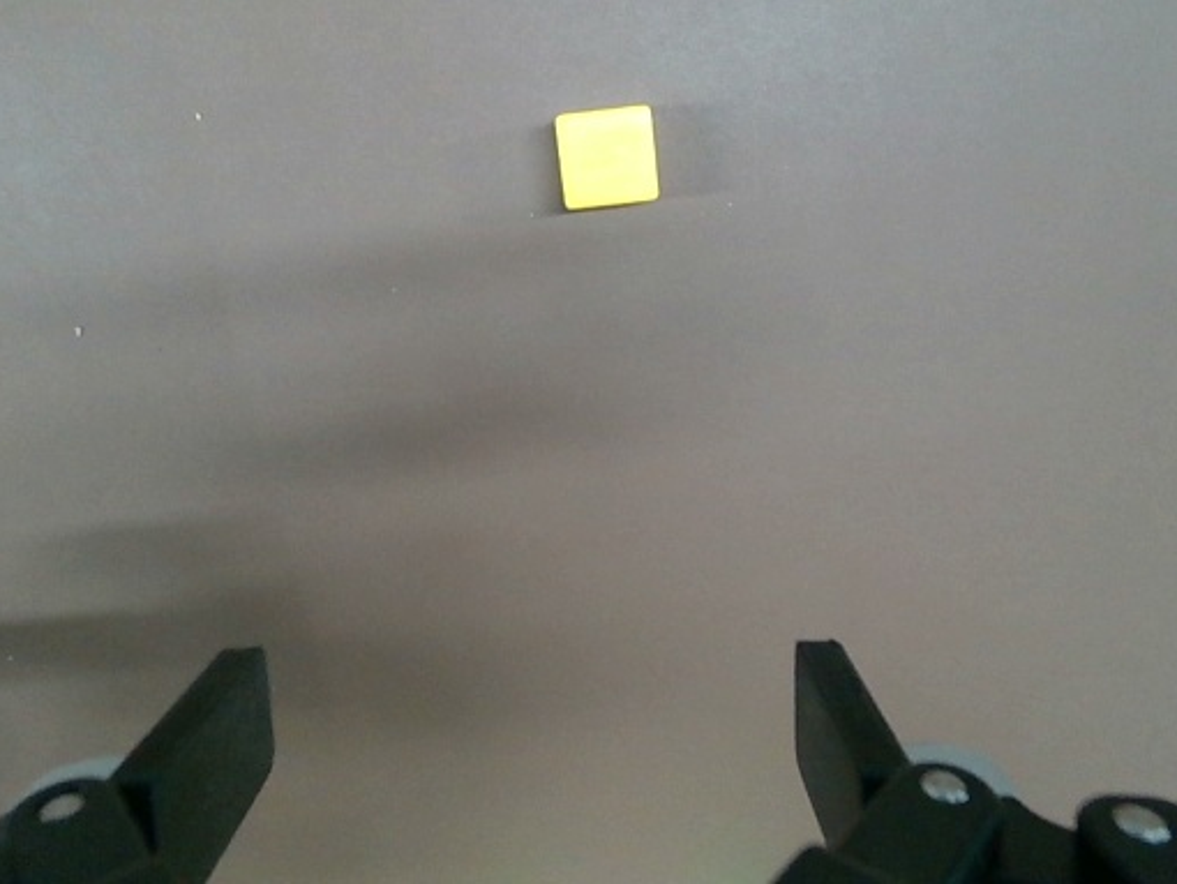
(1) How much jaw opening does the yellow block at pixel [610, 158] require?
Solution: 4.9 cm
